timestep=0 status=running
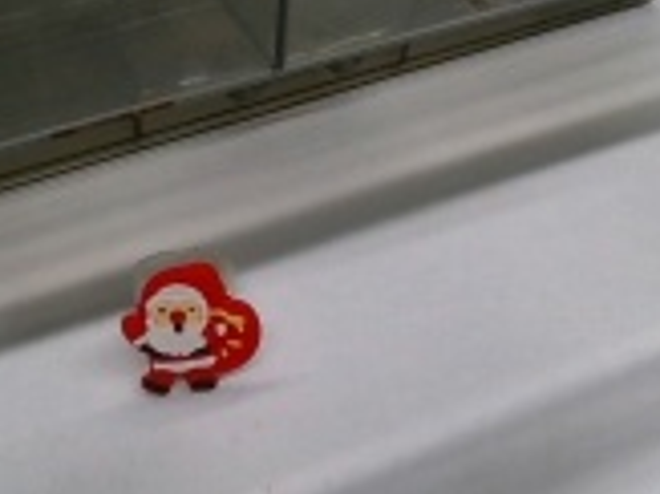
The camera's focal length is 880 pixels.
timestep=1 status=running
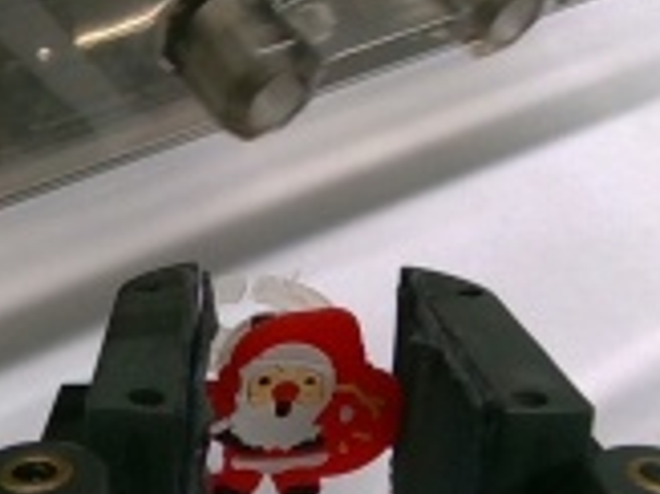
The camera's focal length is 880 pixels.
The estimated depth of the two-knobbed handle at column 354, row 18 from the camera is 8 cm.
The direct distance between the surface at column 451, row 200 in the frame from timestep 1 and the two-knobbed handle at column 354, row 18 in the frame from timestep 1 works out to 11 cm.
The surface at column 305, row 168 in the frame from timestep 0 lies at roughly 21 cm from the camera.
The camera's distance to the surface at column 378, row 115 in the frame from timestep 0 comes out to 22 cm.
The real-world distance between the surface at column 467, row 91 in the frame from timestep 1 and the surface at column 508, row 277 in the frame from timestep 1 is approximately 5 cm.
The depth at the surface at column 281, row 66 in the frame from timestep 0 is 12 cm.
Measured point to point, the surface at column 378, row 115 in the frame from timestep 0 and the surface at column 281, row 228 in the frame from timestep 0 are 5 cm apart.
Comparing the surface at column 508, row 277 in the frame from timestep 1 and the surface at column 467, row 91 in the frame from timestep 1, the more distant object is the surface at column 467, row 91 in the frame from timestep 1.
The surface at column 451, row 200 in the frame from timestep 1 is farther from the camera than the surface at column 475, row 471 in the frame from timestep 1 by 10 cm.
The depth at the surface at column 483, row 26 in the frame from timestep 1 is 8 cm.
